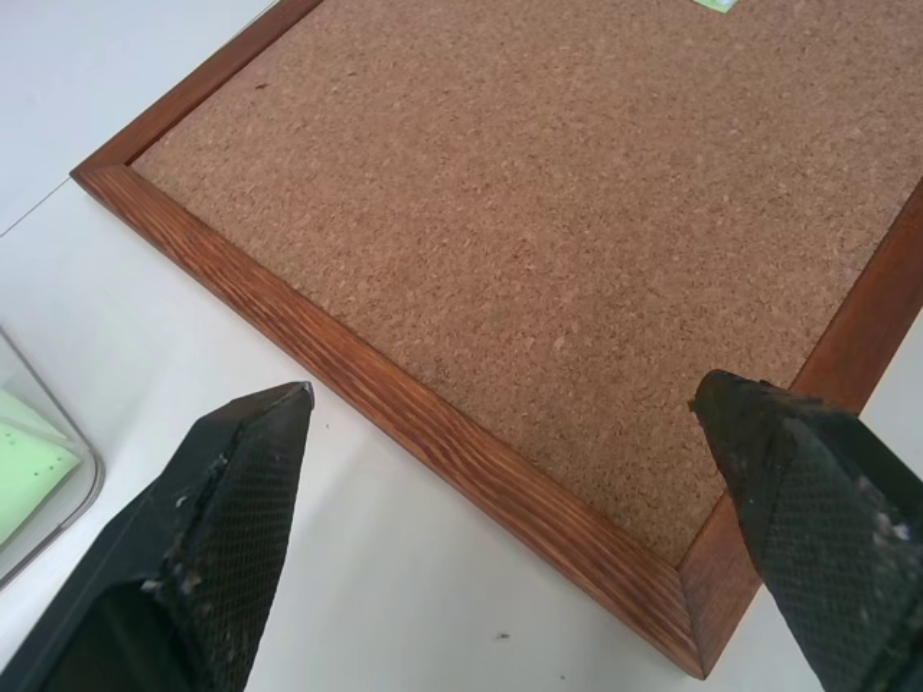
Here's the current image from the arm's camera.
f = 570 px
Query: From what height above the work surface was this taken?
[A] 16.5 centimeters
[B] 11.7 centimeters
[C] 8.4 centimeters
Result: A
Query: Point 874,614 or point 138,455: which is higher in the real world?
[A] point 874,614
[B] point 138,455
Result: A
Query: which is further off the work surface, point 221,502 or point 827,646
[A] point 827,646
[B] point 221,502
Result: B
